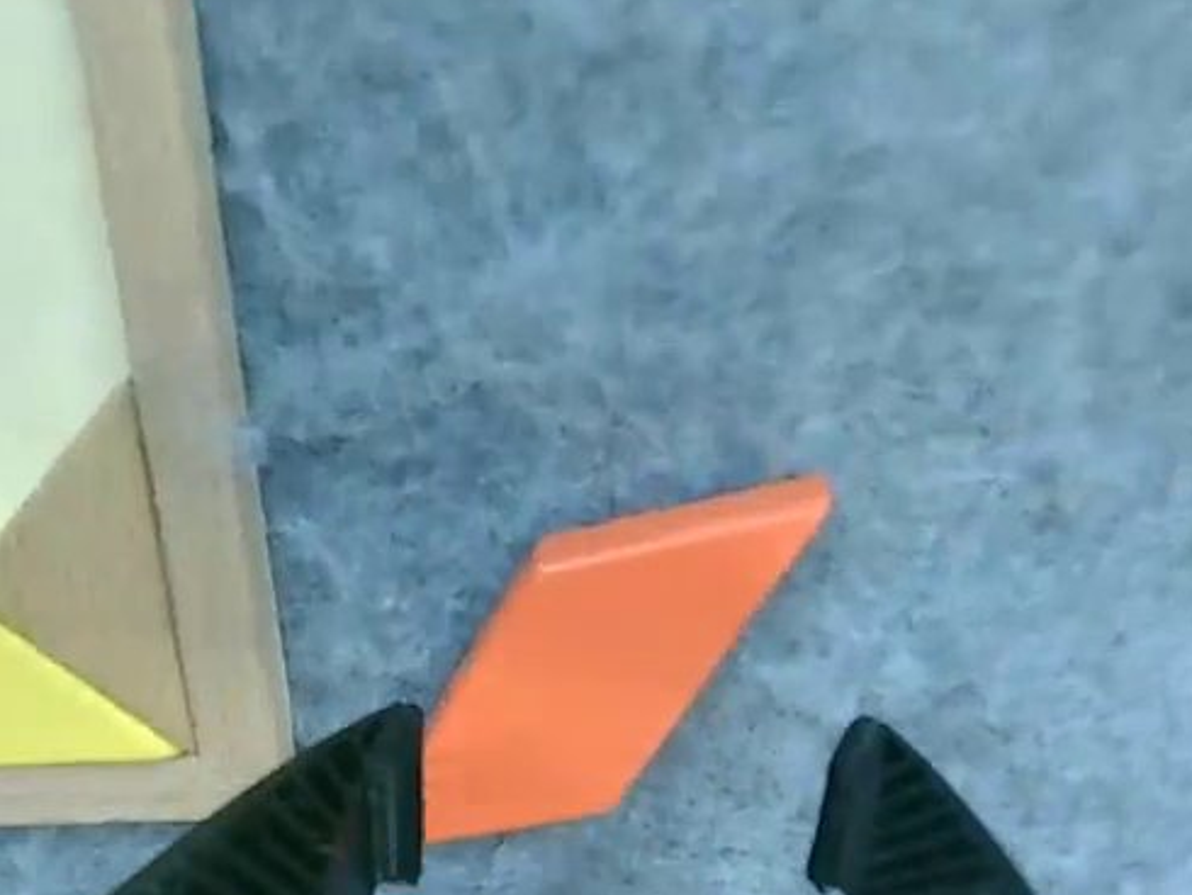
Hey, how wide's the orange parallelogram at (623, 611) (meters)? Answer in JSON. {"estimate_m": 0.026}
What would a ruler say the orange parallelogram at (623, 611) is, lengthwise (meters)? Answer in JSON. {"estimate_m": 0.053}
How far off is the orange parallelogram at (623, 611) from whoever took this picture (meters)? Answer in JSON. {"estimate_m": 0.127}
